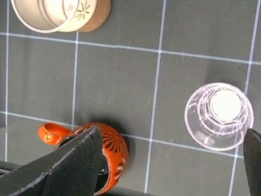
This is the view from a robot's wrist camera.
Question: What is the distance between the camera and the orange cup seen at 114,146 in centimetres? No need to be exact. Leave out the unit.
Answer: 37

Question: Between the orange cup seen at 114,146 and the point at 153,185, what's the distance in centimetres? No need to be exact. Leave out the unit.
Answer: 8

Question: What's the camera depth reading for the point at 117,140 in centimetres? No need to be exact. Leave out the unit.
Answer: 38

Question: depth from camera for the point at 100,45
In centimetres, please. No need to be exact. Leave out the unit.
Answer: 40

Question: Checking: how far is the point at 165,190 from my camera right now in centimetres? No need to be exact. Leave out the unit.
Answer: 40

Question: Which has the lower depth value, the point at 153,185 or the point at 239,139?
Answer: point at 239,139

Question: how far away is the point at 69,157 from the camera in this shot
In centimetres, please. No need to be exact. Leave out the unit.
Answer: 11

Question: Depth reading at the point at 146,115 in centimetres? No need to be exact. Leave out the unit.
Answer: 39

